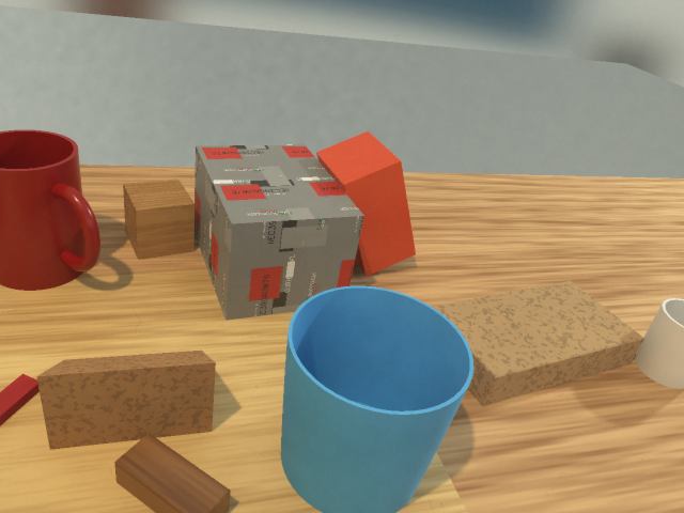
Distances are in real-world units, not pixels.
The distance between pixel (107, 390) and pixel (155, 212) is 185 millimetres.
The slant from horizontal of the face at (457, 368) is 87 degrees.
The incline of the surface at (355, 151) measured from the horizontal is 23 degrees.
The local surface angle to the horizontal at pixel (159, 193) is 0 degrees.
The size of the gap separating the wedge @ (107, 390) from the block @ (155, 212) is 111 millimetres.
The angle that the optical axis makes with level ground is 32 degrees.
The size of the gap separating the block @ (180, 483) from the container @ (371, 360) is 34 millimetres.
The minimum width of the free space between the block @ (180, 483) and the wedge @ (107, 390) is 10 millimetres.
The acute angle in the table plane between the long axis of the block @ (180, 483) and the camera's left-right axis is 30 degrees.
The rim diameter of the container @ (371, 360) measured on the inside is 88 millimetres.
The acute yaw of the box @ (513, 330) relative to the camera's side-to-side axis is 26 degrees.
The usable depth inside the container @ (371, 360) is 84 millimetres.
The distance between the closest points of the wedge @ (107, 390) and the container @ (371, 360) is 37 millimetres.
